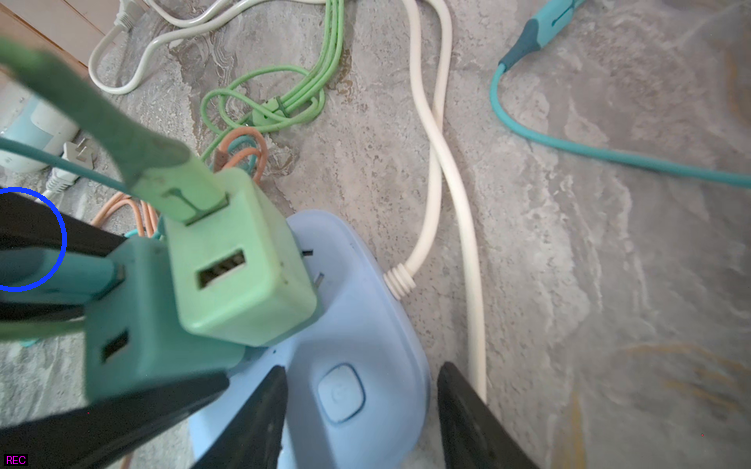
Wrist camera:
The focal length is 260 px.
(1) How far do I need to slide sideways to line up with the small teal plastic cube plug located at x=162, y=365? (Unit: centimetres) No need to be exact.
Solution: left 5 cm
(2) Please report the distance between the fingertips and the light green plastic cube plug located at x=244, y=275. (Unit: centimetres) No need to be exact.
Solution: roughly 6 cm
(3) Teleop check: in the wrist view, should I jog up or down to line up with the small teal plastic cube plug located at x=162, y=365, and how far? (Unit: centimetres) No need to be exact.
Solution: up 3 cm
